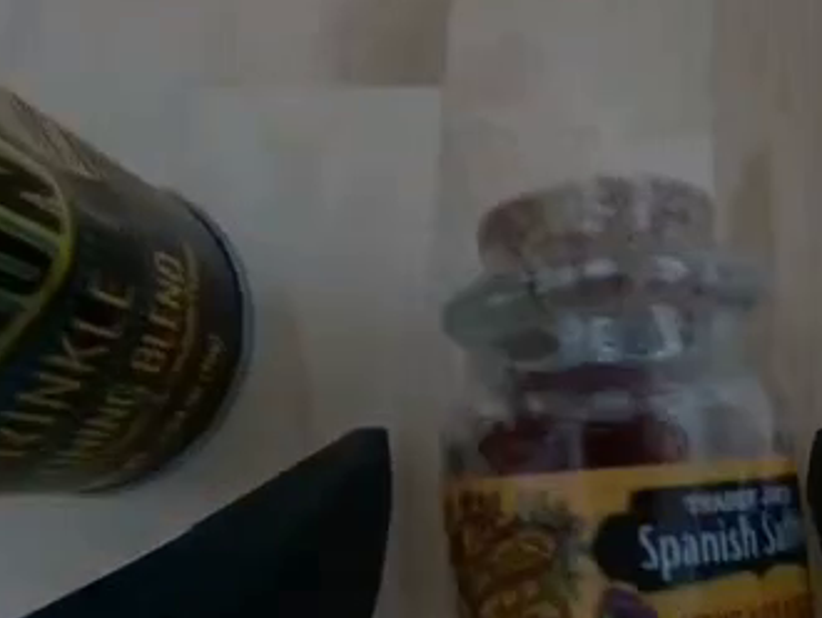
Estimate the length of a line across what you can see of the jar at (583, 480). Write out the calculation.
Actual size ~ 4.4 cm
Edge pixels: (447, 496), (789, 458)
Apparent size = sqrt((789 - 447)**2 + (496 - 458)**2) = 344 px
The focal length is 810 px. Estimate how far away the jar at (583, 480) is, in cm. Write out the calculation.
Distance from the camera = focal length * actual size / apparent size = 810 * 4.4 / 344 = 10.4 cm
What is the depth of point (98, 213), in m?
0.094
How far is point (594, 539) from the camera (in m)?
0.096
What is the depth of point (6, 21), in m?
0.149
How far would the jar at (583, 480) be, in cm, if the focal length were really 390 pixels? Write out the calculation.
Distance from the camera = focal length * actual size / apparent size = 390 * 4.4 / 344 = 5.0 cm
